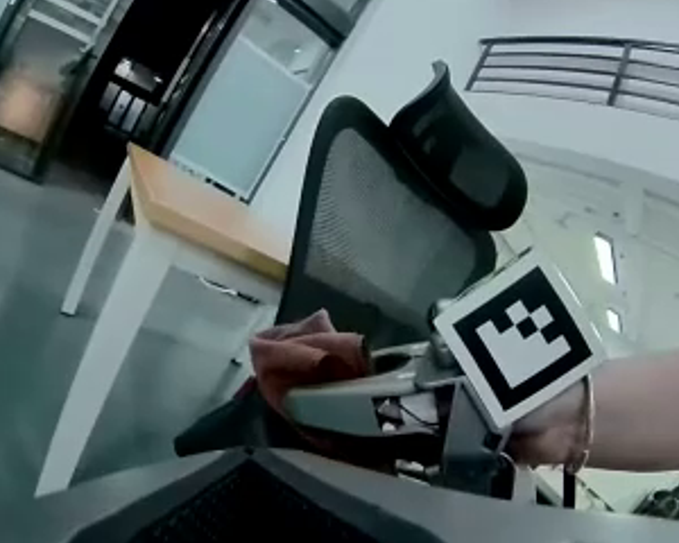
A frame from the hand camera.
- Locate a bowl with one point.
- I don't see the bowl anywhere in the frame.
